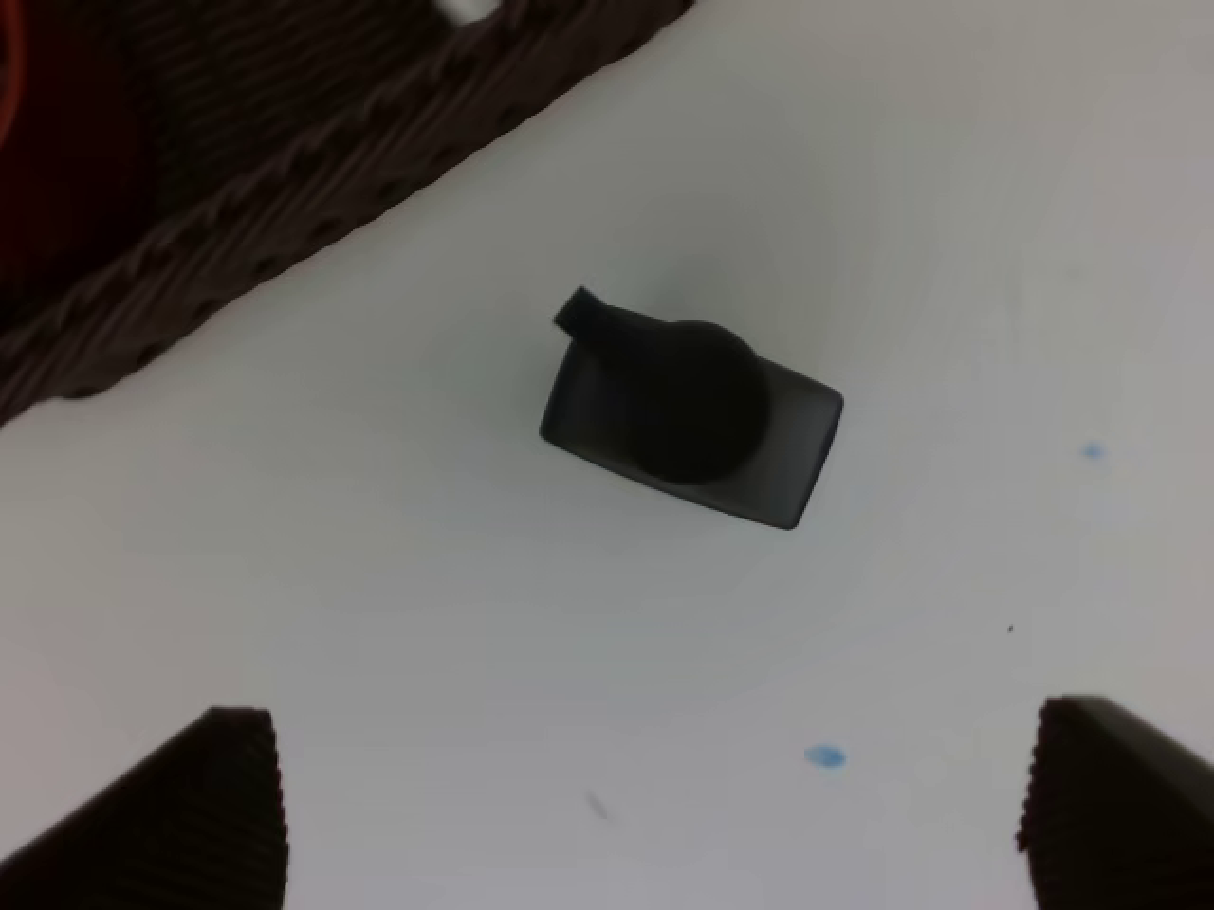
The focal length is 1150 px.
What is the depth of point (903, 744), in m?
0.335
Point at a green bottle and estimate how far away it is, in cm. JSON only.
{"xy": [687, 402], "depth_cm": 20.4}
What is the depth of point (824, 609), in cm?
33.5
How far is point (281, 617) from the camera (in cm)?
34.7
